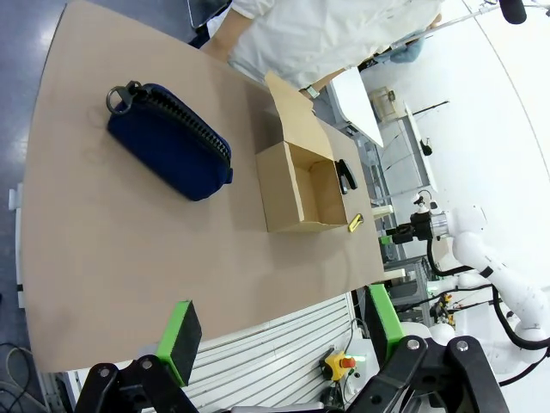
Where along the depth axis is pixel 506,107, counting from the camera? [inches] 126.6 inches
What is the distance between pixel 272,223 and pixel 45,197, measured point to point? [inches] 17.8 inches
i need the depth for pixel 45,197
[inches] 12.7 inches
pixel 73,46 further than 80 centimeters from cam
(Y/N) N
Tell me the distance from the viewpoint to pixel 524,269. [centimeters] 308.3 centimeters
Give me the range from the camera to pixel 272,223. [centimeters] 66.9 centimeters
